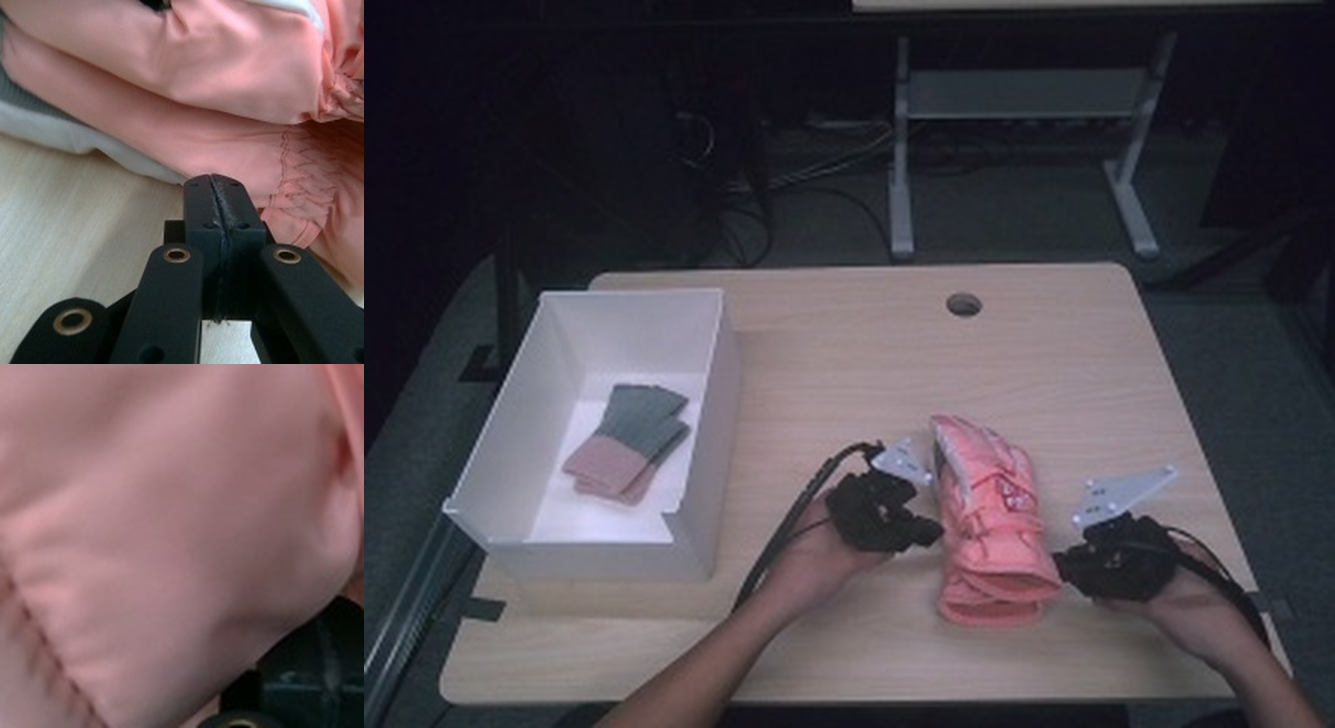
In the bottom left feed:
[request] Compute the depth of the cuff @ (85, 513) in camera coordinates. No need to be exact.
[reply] 3 inches
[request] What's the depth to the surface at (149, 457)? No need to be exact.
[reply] 3 inches
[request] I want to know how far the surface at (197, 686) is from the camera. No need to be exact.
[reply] 3 inches
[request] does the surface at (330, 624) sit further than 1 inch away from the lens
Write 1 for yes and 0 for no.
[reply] 1
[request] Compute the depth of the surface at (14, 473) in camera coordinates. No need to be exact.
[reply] 3 inches
